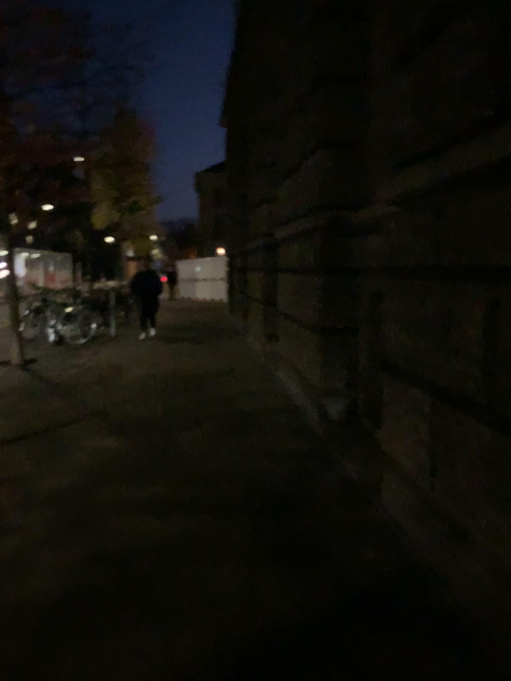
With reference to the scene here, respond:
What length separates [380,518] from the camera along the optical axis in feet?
9.80

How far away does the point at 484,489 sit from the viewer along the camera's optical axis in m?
2.03

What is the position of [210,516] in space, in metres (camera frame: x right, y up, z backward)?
(-0.24, -0.99, -3.10)

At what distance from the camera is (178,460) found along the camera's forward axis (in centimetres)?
402

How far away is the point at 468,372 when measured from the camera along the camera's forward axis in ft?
7.07

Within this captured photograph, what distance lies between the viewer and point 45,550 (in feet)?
9.02

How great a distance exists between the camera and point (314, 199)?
483cm

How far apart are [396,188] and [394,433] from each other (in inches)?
49.2

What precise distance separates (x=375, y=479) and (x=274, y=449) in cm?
102

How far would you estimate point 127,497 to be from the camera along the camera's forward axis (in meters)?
3.38

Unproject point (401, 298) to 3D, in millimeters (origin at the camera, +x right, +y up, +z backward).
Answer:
(728, 173, -2820)

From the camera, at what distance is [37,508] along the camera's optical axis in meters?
3.27

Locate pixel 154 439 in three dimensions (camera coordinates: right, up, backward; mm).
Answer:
(-800, -847, -4562)

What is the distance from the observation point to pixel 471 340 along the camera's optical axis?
2.12 m
